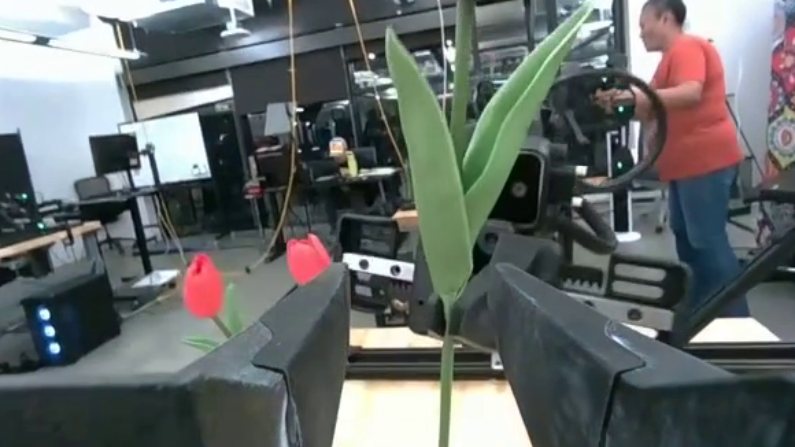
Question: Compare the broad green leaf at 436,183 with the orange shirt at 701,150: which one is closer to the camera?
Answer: The broad green leaf.

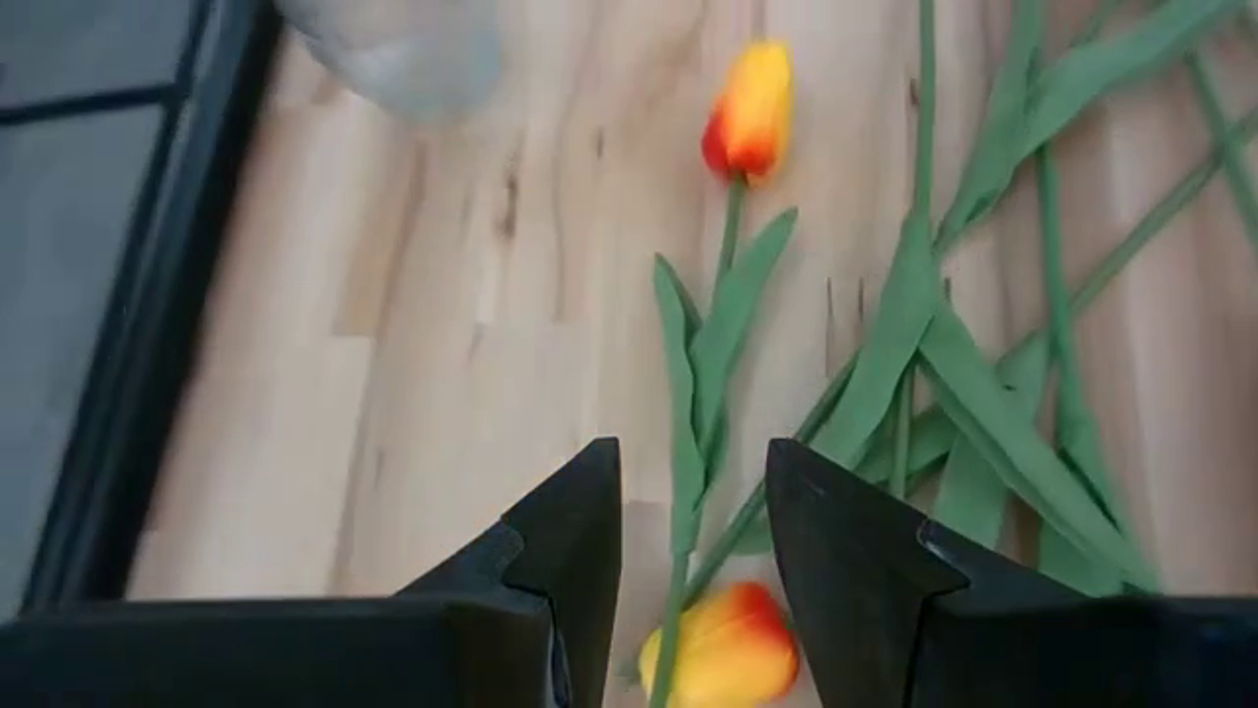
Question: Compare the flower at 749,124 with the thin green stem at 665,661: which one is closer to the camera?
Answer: The thin green stem.

